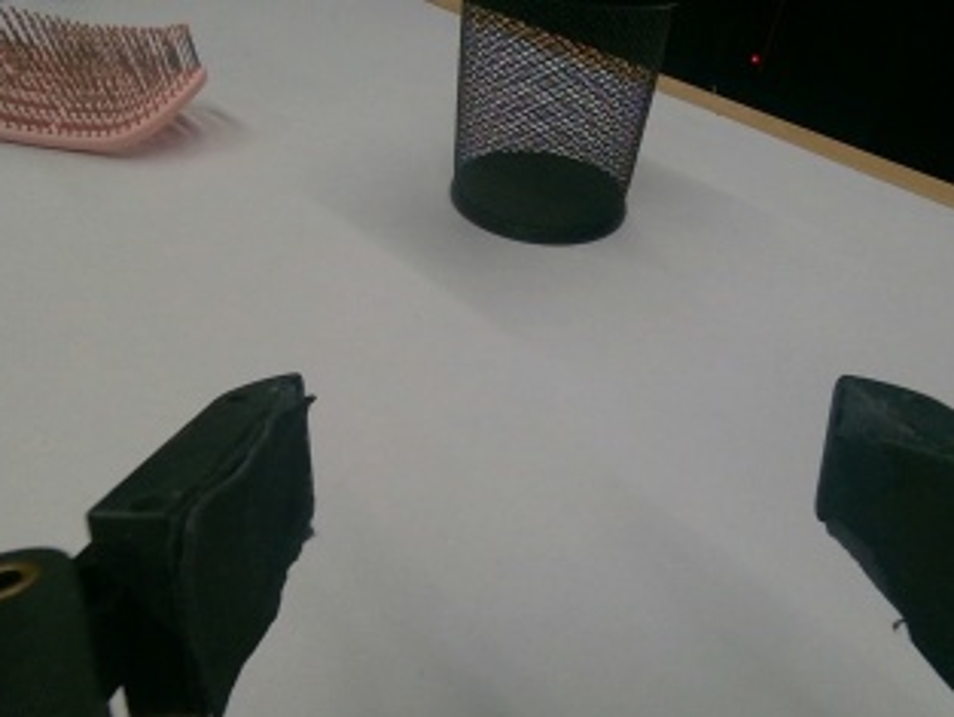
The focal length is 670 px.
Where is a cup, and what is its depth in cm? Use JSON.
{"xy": [556, 114], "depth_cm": 25.3}
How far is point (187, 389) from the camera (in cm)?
20.1
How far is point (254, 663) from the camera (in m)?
0.143
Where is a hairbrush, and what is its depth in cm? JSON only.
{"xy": [59, 74], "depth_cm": 31.5}
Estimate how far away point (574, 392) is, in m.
0.217
